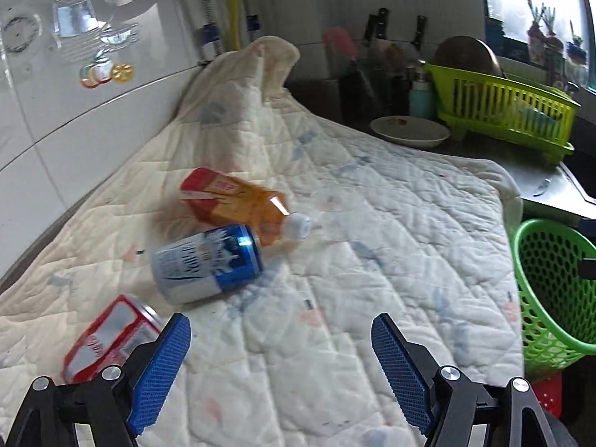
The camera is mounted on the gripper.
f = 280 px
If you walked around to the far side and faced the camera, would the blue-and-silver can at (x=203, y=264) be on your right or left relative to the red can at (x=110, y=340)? left
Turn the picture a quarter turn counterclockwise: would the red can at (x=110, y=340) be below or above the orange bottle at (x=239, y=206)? below
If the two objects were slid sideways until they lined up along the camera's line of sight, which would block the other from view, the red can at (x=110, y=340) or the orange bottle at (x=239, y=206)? the red can
